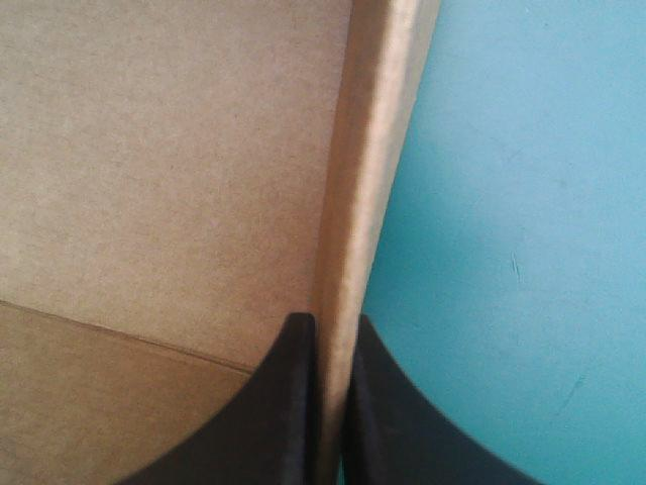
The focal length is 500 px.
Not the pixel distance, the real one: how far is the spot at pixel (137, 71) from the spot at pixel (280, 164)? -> The spot at pixel (137, 71) and the spot at pixel (280, 164) sit about 6.4 centimeters from each other.
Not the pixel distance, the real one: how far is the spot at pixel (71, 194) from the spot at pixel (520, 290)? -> The spot at pixel (71, 194) and the spot at pixel (520, 290) sit about 18.7 centimeters from each other.
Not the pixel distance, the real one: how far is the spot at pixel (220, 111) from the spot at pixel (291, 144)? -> The spot at pixel (220, 111) and the spot at pixel (291, 144) sit about 2.9 centimeters from each other.
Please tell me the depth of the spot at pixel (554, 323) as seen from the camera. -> Looking through the camera, the spot at pixel (554, 323) is about 20.4 centimeters away.
